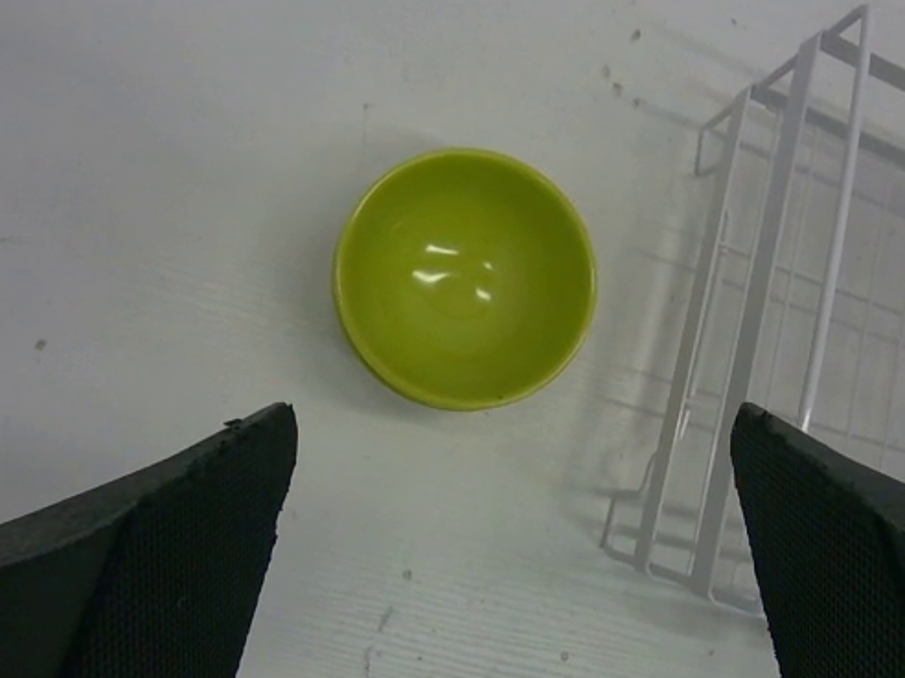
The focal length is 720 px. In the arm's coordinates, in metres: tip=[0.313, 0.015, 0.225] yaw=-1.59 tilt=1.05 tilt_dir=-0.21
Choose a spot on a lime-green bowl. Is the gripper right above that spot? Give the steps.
Lime-green bowl: pixel (462, 261)
Where the gripper would land: (384, 457)
Gap right in the picture ≈ 0.029 m
Gap up in the picture ≈ 0.092 m
Picture right, in the arm's axes = (cos(yaw), sin(yaw)) = (cos(-1.59), sin(-1.59)) = (-0.019, -1.000)
Picture up, in the arm's axes = (-sin(yaw), cos(yaw)) = (1.000, -0.019)
Move = gap right × picture right + gap up × picture up = 0.029 × (-0.019, -1.000) + 0.092 × (1.000, -0.019) = (0.091, -0.031) m
New position = tip + move = (0.313, 0.015) + (0.091, -0.031) = (0.404, -0.016) m
Distance to move = √(0.091² + (-0.031)²) = 0.096 m
Lined up (within 0.02 m)? 0.096 ≥ 0.02, so no
